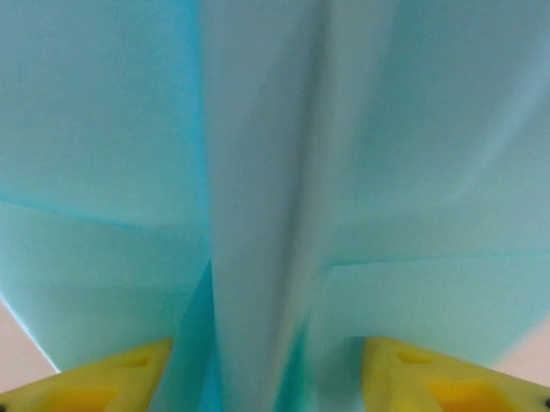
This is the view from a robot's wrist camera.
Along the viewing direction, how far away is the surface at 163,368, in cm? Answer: I'd estimate 7.8 centimetres.
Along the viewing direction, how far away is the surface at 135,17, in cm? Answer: I'd estimate 9.0 centimetres.
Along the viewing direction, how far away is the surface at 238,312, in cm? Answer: I'd estimate 9.5 centimetres.
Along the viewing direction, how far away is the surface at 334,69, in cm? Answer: I'd estimate 9.3 centimetres.
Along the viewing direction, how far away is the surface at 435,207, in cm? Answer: I'd estimate 10.4 centimetres.
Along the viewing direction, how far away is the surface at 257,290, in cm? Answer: I'd estimate 9.5 centimetres.
